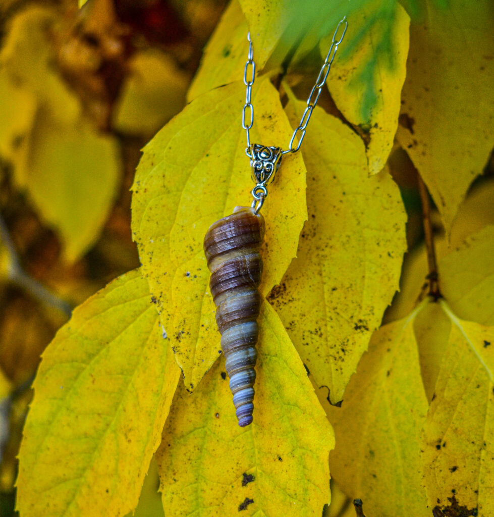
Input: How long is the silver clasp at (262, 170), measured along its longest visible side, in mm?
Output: I'd guess 18 mm.
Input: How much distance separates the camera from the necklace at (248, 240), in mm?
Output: It's 188 mm away.
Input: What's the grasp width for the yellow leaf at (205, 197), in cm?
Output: 4.4 cm, roughly.
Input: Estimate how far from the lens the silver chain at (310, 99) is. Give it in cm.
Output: 20.2 cm.
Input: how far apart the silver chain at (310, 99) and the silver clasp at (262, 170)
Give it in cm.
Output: About 2.5 cm.
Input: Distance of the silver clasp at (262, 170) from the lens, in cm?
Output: 19.7 cm from the camera.
